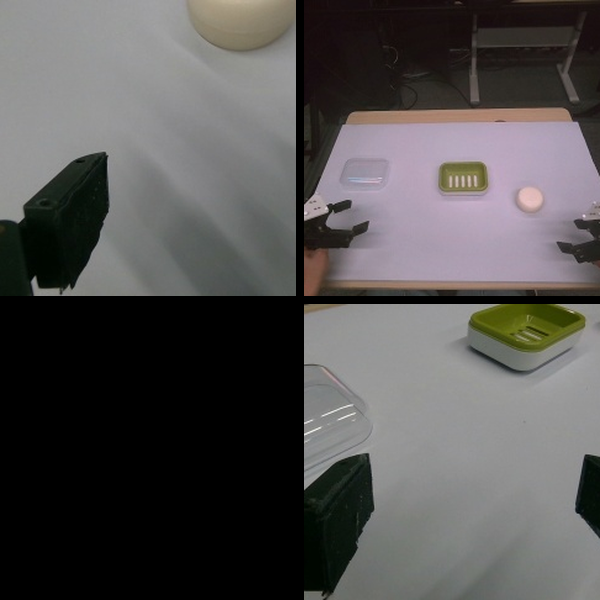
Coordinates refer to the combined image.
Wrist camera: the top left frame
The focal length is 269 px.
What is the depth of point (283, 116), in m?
0.14
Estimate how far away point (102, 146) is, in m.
0.14
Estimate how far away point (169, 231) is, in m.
0.13
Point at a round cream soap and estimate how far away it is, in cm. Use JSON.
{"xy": [244, 21], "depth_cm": 13.8}
